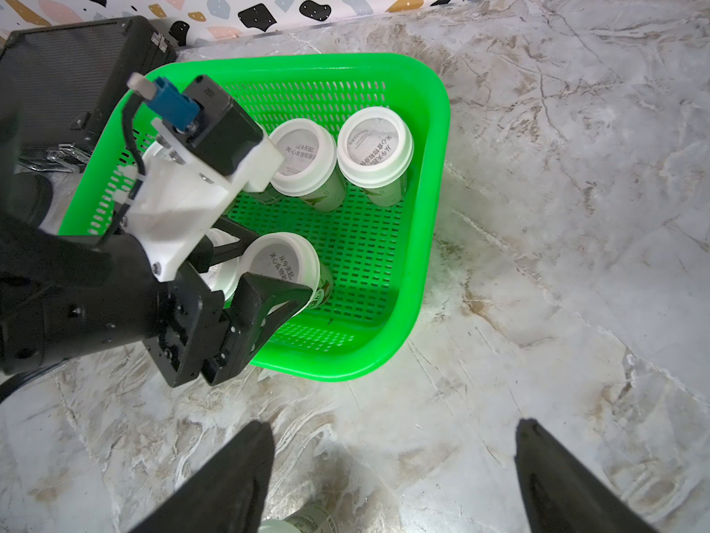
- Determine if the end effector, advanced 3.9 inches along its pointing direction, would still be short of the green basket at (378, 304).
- yes
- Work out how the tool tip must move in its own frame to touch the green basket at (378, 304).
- left: 0.7 inches, down: 3.3 inches, forward: 7.7 inches
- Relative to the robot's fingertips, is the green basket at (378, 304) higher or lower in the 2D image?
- higher
